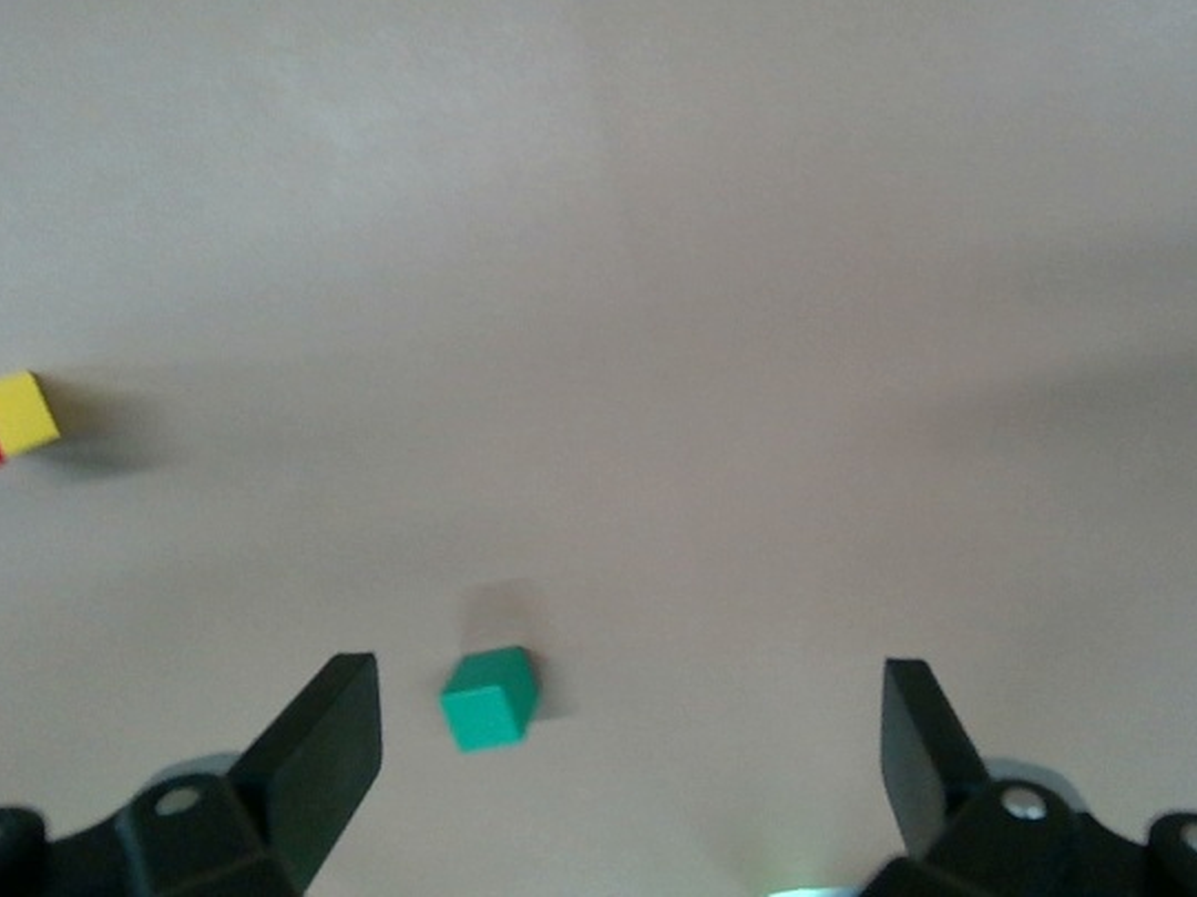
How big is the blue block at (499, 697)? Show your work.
True span ≈ 6.7 cm
Edges: (445, 708), (538, 690)
Apparent span = √((538 − 445)² + (708 − 690)²) = 95 px
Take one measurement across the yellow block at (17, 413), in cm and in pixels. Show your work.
True span ≈ 5.1 cm
Edges: (2, 380), (33, 449)
Apparent span = √((33 − 2)² + (449 − 380)²) = 76 px
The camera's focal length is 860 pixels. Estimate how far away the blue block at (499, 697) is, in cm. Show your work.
Distance from the camera = focal length × true span ÷ apparent span = 860 × 6.7 ÷ 95 = 60.7 cm
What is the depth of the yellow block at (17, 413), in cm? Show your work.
Distance from the camera = focal length × true span ÷ apparent span = 860 × 5.1 ÷ 76 = 57.7 cm
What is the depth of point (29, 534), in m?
0.64
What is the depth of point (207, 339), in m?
0.59
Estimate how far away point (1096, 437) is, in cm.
56.0
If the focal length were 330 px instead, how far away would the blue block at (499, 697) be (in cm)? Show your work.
Distance from the camera = focal length × true span ÷ apparent span = 330 × 6.7 ÷ 95 = 23.3 cm
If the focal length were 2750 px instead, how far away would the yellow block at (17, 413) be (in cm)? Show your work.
Distance from the camera = focal length × true span ÷ apparent span = 2750 × 5.1 ÷ 76 = 184.5 cm
